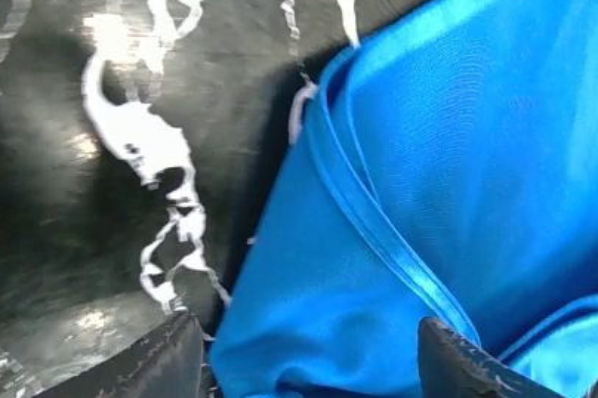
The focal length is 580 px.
Would a 40 mm advance of the TCP along its approach vector fall short of the cloth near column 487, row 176? Answer yes or no.
Yes.
Tell me which way, left or right, the TCP should go for the cloth.
right
